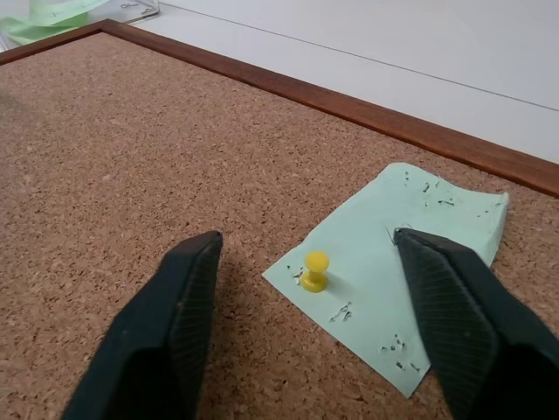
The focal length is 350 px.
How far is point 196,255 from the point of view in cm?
8.5

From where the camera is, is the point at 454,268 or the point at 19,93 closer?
the point at 454,268

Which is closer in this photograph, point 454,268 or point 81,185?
point 454,268

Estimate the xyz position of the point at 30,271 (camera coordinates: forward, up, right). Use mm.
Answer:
(111, -20, -80)

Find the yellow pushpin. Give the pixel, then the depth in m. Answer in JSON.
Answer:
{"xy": [314, 269], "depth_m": 0.093}

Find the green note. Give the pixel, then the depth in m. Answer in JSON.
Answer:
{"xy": [395, 271], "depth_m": 0.103}

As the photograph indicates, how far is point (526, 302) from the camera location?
3.70 inches

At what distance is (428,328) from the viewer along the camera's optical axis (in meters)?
0.085

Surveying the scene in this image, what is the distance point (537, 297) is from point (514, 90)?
0.155 meters

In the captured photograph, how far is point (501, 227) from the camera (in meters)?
0.110

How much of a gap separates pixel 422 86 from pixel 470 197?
115 millimetres

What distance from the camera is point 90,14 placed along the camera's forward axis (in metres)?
0.304

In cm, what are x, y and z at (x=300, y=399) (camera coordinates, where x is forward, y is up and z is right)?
(8.1, -4.4, 0.6)

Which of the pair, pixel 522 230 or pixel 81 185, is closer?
pixel 522 230

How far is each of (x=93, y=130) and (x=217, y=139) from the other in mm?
65

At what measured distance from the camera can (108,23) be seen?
0.285m

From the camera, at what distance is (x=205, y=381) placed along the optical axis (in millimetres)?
85

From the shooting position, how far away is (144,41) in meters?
0.252

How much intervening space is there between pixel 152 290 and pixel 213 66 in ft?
0.571
